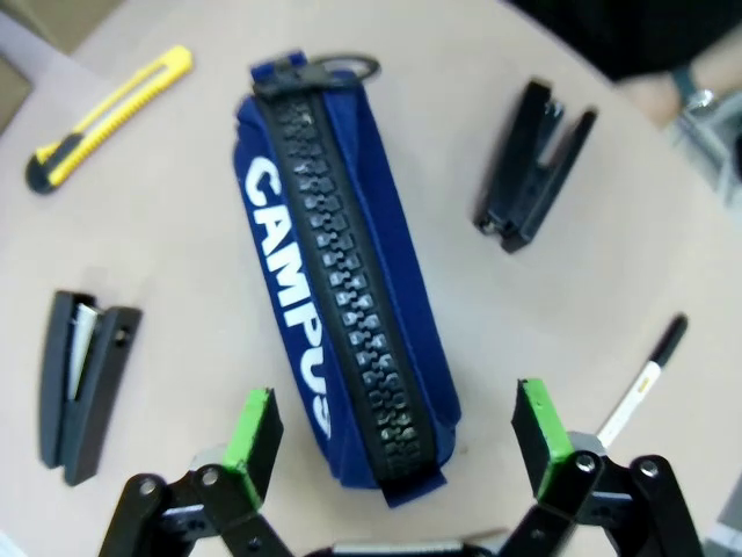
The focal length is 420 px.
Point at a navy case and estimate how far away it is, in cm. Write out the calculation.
Location: (406, 279)
Edges: (271, 297), (417, 262)
Span in the image = sqrt((417 - 271)^2 + (297 - 262)^2) = 150 px
True span: about 8.3 cm
Distance = focal length * true span / span in the image = 420 * 8.3 / 150 = 23.2 cm
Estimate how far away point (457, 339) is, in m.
0.25
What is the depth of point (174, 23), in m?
0.25
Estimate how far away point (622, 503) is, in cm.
7.9
